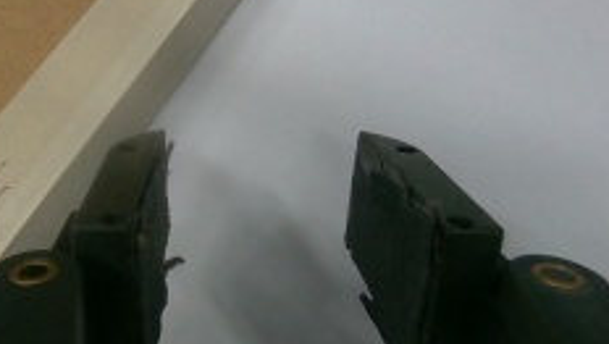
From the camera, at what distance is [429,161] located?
0.312 feet

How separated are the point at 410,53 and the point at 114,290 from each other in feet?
0.345

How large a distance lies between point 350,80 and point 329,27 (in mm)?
17

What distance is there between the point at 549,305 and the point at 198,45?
10.4 cm

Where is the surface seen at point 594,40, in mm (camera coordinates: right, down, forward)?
(70, -32, 153)

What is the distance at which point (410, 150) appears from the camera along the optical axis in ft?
0.327

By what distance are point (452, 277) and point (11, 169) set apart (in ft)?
0.270

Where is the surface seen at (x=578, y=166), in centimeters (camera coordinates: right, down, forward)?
(5.9, -0.1, 13.8)

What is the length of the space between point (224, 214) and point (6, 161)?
0.159ft

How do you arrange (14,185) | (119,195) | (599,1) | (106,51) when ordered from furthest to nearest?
1. (599,1)
2. (106,51)
3. (14,185)
4. (119,195)

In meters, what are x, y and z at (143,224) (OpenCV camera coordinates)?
(-0.021, 0.007, 0.073)

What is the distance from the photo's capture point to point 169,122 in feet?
0.457

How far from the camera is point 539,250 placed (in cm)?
12.9

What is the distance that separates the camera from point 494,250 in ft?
0.254

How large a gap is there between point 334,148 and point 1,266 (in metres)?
0.087

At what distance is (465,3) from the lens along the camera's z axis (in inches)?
6.19

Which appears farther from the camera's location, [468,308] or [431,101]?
[431,101]

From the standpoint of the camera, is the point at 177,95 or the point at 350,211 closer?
the point at 350,211

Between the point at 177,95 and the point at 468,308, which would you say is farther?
the point at 177,95

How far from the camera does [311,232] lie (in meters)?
0.128

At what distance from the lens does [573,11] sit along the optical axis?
0.514 feet

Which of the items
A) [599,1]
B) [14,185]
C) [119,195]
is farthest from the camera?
[599,1]

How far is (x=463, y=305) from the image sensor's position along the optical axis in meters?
0.080
